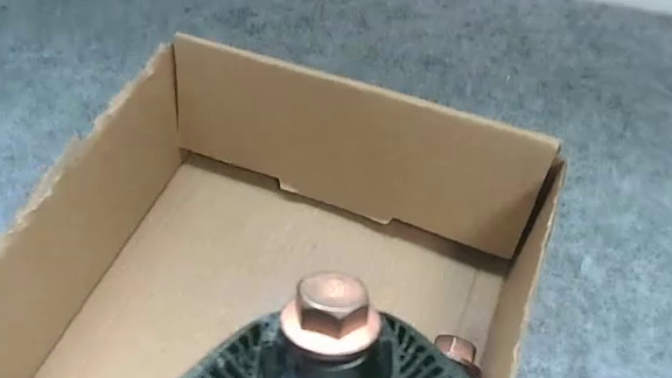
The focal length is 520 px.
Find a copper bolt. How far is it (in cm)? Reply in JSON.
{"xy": [456, 348], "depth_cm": 17.4}
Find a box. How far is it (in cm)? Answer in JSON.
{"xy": [239, 173], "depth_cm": 23.2}
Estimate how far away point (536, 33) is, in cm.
27.6
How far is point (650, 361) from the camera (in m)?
0.189
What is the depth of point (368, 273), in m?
0.207
